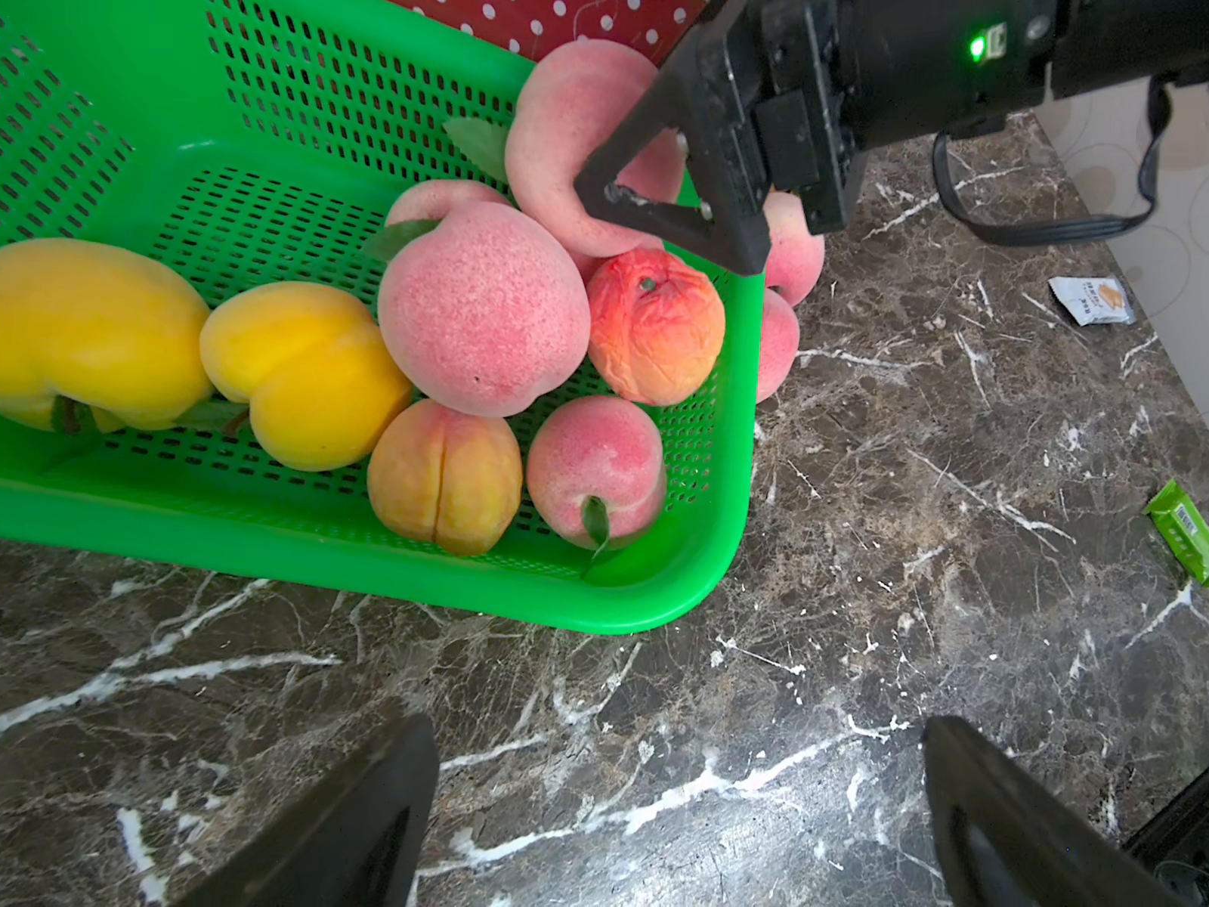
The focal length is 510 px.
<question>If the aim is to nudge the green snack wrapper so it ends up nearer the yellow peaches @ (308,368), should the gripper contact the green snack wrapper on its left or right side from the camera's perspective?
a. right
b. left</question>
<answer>a</answer>
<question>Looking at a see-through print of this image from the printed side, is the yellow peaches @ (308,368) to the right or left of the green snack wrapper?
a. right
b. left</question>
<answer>b</answer>
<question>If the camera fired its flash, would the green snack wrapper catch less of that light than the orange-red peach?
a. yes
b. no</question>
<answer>a</answer>
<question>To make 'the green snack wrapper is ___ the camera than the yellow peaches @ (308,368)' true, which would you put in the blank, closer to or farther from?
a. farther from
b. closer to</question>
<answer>a</answer>
